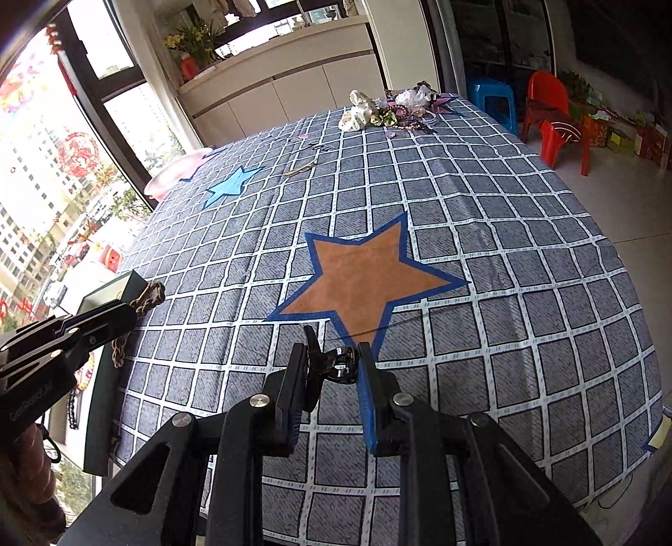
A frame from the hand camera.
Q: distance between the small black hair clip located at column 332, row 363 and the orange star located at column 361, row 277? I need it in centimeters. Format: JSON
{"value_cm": 10.6}

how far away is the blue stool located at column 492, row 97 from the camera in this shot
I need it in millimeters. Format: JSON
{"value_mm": 913}

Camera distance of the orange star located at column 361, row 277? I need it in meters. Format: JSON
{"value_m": 0.211}

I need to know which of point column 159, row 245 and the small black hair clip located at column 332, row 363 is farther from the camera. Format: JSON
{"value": "point column 159, row 245"}

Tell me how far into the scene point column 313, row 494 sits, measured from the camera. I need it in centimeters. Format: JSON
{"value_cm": 12.5}

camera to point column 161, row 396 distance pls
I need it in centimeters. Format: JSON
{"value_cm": 19.8}

